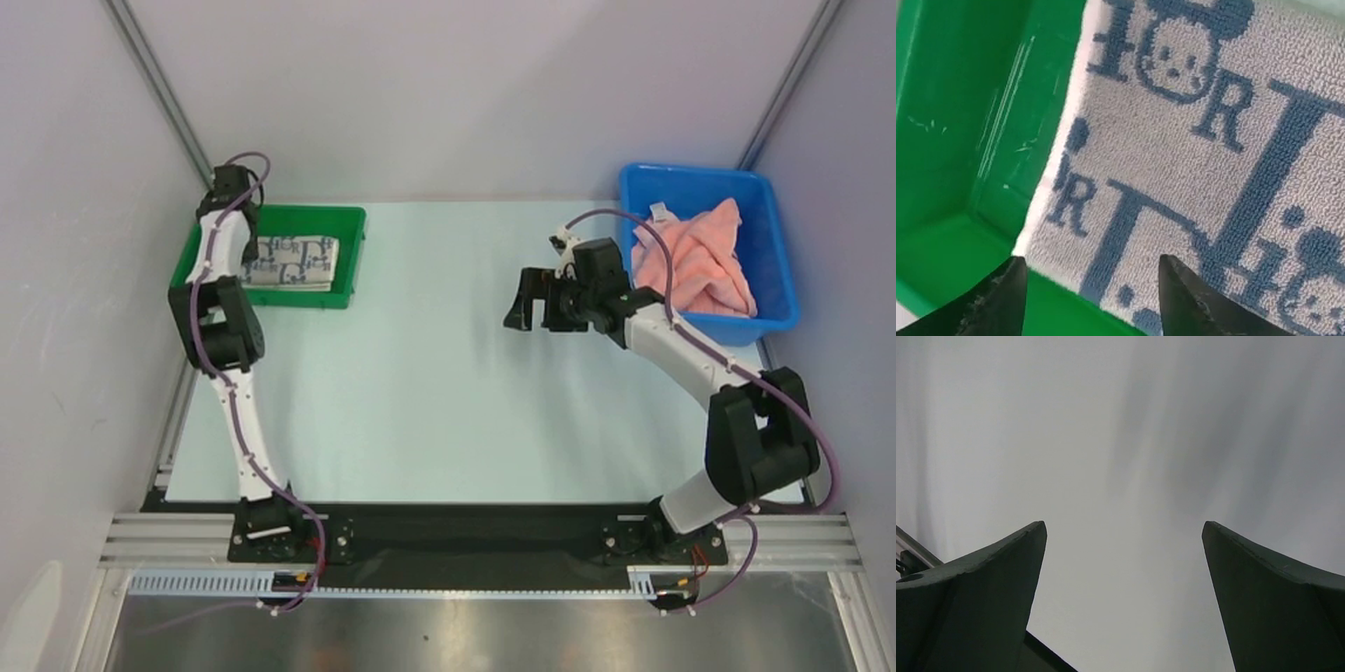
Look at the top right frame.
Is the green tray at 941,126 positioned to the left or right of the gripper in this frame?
Left
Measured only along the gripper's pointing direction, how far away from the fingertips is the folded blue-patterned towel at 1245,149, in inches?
1.5 in
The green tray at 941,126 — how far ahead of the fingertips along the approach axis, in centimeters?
7.7 cm
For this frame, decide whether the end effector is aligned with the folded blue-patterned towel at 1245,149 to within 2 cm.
No
